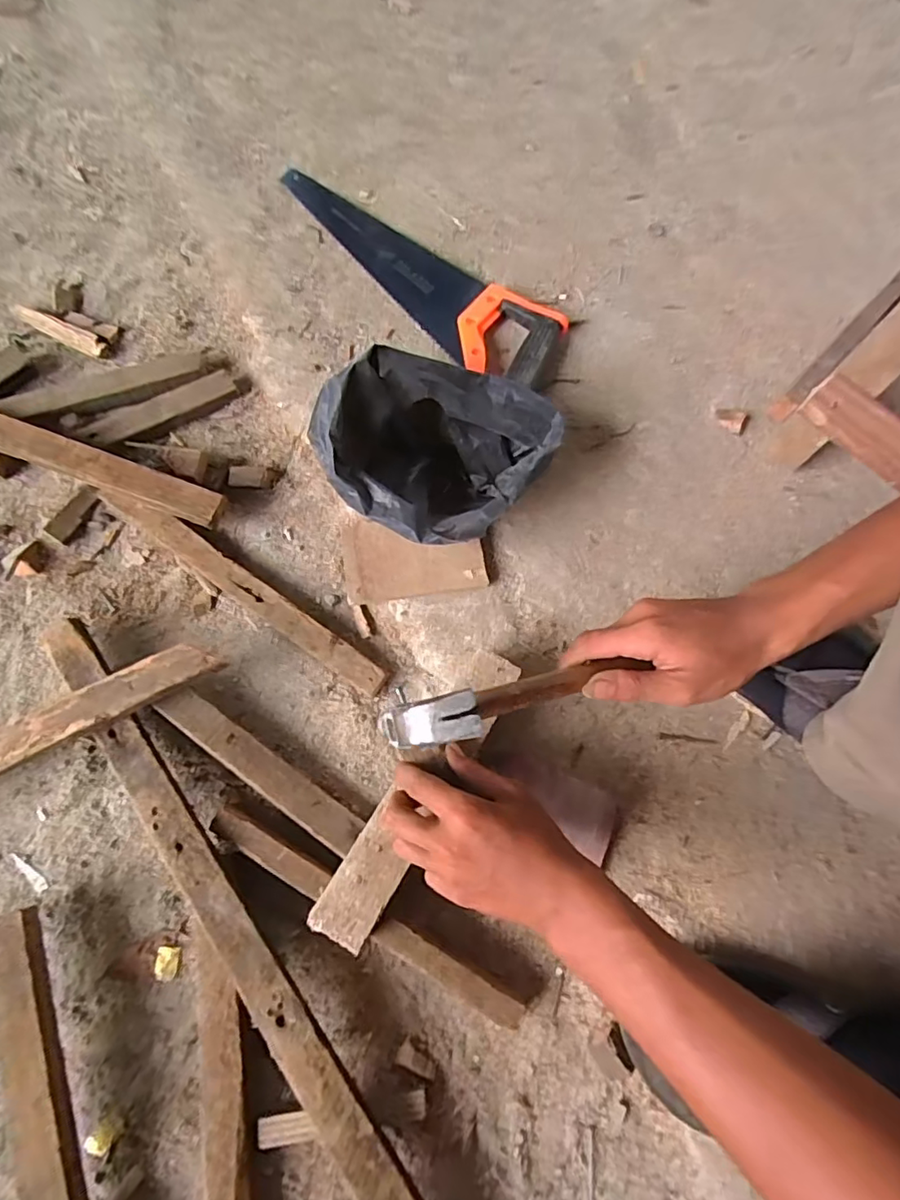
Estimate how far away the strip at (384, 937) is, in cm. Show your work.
Endpoints: (216, 817), (520, 1021)
Physical size ≈ 29.3 cm
Apparent size = √((520 - 216)² + (1021 - 817)²) = 366 px
Focal length ≈ 570 px
Distance = focal length · physical size / apparent size = 570 · 29.3 / 366 = 45.6 cm
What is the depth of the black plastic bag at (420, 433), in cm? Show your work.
Endpoints: (320, 388), (525, 490)
Physical size ≈ 20.4 cm
Apparent size = √((525 - 320)² + (490 - 388)²) = 229 px
Distance = focal length · physical size / apparent size = 570 · 20.4 / 229 = 50.8 cm
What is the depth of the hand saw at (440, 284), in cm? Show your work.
Endpoints: (280, 180), (567, 333)
Physical size ≈ 36.6 cm
Apparent size = √((567 - 280)² + (333 - 180)²) = 325 px
Distance = focal length · physical size / apparent size = 570 · 36.6 / 325 = 64.2 cm
